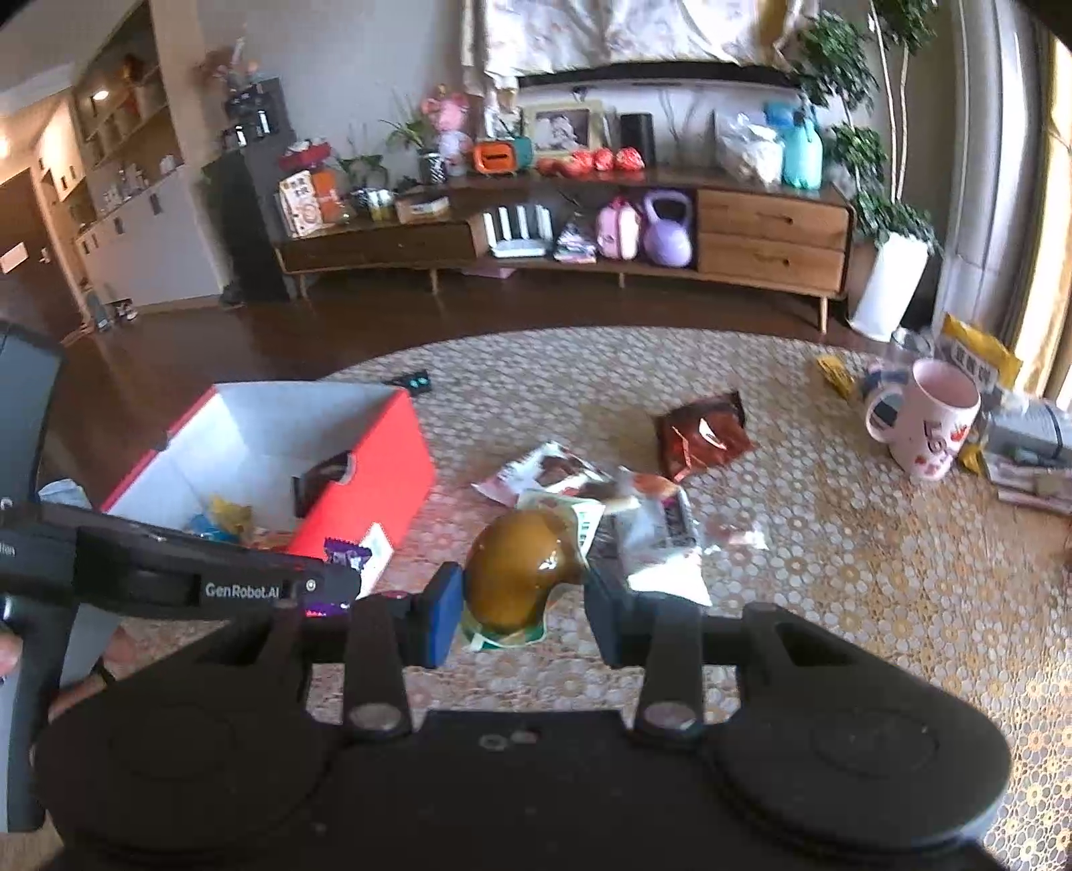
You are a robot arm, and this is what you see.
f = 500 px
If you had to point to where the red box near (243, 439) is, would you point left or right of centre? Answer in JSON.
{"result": "left"}
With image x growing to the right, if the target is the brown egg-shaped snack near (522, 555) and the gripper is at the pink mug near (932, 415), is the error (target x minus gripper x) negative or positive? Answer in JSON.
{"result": "negative"}
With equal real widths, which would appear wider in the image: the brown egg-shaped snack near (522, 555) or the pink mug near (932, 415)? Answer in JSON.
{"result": "the brown egg-shaped snack"}
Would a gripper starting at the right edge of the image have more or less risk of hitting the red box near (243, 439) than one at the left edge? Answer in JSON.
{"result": "less"}
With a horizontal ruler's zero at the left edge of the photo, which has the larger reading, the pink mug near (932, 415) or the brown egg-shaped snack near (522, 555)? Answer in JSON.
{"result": "the pink mug"}
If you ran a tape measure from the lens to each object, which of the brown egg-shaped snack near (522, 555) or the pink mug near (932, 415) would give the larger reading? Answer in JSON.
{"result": "the pink mug"}
